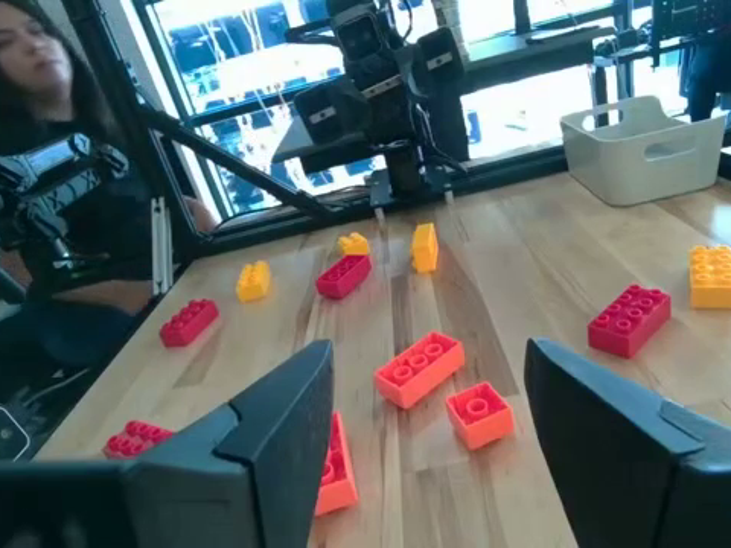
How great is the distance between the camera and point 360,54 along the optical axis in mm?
540

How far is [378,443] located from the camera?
331mm

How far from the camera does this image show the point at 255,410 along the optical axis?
0.241ft

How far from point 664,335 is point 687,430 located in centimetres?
33.5

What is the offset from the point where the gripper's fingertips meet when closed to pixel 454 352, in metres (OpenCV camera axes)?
(0.052, 0.040, 0.260)

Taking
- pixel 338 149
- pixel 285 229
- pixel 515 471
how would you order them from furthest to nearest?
pixel 285 229 → pixel 338 149 → pixel 515 471

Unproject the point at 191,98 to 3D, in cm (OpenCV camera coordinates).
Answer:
(-124.8, -126.3, 359.5)

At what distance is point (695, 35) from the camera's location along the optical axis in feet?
6.719

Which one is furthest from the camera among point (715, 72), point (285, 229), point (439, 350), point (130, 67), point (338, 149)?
point (715, 72)

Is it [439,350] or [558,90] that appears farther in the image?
[558,90]

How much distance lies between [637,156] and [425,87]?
0.244 meters

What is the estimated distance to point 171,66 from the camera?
3466 mm

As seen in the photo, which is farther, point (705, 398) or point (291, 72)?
point (291, 72)

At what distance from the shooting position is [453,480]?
0.289 meters

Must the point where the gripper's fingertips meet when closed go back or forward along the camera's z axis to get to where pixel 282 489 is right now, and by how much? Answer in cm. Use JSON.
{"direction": "back", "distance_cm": 3.7}

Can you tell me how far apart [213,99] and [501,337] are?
3.660m

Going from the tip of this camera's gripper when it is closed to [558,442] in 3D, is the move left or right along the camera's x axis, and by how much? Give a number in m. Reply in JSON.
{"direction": "right", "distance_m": 0.019}

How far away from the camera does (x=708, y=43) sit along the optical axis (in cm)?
211.4

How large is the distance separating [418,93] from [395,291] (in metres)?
0.224

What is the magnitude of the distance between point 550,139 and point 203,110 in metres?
3.330

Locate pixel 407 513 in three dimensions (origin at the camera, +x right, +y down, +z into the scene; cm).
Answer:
(2.4, 13.5, 27.6)

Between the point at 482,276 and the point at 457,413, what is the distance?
0.216 metres

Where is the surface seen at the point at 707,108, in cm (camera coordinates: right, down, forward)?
(198.6, -96.0, 275.4)

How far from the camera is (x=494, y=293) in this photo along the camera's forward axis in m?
0.463

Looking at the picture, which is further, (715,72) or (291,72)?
(291,72)

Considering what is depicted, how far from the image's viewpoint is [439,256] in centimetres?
56.6

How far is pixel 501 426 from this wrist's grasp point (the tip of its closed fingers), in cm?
21.9
